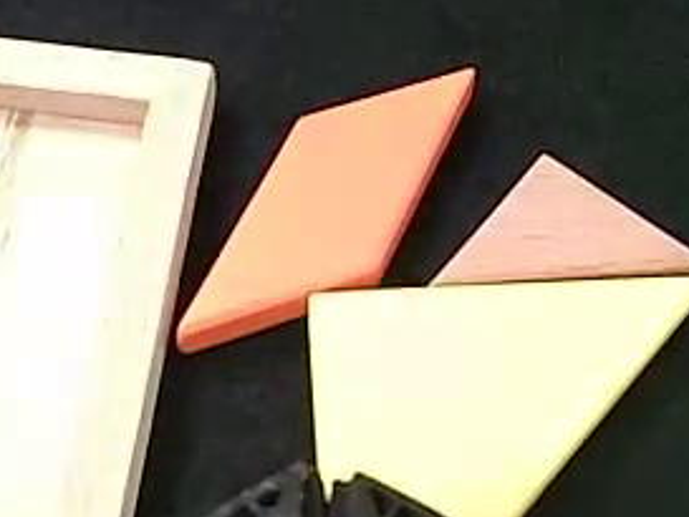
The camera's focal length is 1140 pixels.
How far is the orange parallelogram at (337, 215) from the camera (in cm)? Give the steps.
Physical size: about 2.6 cm
Edges: (265, 174), (395, 248)
Apparent size = sqrt((395 - 265)^2 + (248 - 174)^2) = 150 px
Distance from the camera = focal length * physical size / apparent size = 1140 * 2.6 / 150 = 19.8 cm
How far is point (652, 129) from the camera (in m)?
0.209
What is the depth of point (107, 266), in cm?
19.3
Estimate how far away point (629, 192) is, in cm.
20.4
